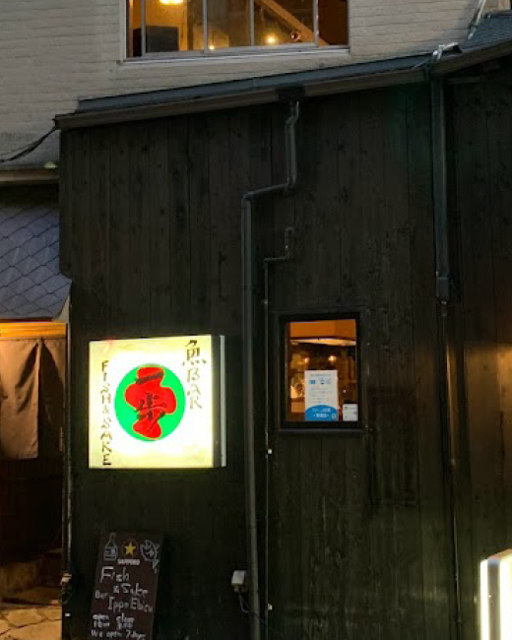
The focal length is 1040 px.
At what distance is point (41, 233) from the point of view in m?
10.7

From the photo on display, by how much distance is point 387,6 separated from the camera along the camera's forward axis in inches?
409

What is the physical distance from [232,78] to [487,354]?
421 cm

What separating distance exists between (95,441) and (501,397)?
374cm

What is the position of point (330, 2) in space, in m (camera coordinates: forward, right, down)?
(10.75, 0.78, -3.35)

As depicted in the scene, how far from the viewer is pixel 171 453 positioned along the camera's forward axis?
9229 millimetres

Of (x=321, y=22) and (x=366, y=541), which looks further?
(x=321, y=22)

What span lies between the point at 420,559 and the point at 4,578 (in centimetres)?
554

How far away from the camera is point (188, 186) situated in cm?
950

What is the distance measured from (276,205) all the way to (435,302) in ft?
5.64

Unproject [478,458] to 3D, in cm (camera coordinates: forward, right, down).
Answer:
(814, 175, 109)

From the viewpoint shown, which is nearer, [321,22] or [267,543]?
[267,543]

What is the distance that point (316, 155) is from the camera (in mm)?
8965

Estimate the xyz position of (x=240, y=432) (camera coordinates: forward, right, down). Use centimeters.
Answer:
(911, -13, 98)

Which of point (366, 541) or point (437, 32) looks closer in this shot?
point (366, 541)

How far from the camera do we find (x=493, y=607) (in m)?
6.46

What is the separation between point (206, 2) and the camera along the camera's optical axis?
10992mm

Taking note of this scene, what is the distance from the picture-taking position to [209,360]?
29.9ft

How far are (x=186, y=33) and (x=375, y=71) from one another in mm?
3170

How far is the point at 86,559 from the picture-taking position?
9676 mm

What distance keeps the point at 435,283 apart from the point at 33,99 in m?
5.25
